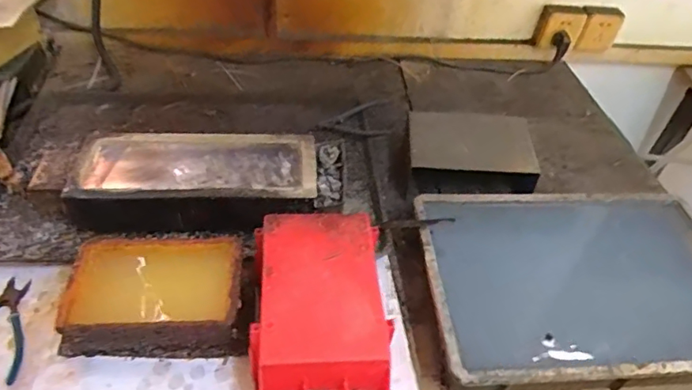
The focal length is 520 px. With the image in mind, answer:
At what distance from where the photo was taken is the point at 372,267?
23.99 inches

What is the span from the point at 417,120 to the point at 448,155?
110 millimetres

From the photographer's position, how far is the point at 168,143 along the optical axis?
0.798 meters

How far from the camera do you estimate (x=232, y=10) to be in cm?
112.2

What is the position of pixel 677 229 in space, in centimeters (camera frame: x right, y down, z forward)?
(49.8, 5.1, 78.6)

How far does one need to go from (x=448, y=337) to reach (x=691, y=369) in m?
0.285

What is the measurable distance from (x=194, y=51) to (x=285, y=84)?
0.209 meters

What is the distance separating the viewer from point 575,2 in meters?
1.168

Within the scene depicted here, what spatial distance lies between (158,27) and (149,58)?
0.229 feet

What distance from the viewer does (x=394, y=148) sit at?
95.6cm

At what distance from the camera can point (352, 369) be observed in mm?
541

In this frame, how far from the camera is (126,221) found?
2.471 ft

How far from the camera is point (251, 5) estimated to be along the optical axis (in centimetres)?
111.8

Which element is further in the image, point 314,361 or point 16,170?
point 16,170

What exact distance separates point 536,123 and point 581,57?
283mm

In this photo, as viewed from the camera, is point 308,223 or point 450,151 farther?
point 450,151

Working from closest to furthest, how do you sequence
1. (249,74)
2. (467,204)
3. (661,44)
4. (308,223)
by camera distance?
(308,223), (467,204), (249,74), (661,44)

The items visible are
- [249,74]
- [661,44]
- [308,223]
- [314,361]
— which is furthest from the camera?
[661,44]

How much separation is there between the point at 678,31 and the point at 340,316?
1.179 metres

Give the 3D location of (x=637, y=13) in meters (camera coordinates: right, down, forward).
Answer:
(0.665, -0.415, 1.194)

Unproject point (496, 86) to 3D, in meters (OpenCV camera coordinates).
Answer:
(0.330, -0.238, 1.148)

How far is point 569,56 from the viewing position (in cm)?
122.6

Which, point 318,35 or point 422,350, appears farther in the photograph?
point 318,35
